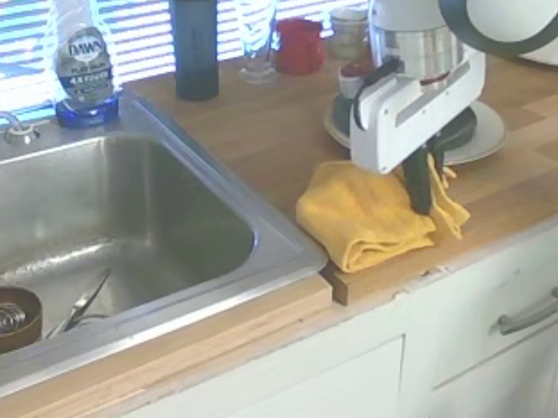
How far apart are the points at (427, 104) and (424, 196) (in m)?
0.114
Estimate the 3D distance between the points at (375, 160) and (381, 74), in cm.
8.1
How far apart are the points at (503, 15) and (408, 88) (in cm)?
15.7
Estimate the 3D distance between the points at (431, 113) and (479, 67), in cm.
9.4
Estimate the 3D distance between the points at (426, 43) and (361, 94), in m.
0.076
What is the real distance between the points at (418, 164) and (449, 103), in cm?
7.1
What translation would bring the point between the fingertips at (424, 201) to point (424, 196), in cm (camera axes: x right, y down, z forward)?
-0.5, -0.8, -1.7
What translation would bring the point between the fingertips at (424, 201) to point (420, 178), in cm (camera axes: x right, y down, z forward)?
-1.2, -2.8, -3.1
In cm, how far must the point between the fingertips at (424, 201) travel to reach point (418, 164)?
6.4
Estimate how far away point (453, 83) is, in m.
0.732
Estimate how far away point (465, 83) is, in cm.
75.1
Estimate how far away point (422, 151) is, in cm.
73.2
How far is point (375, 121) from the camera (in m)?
0.649
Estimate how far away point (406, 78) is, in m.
0.675
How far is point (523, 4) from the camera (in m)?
0.520
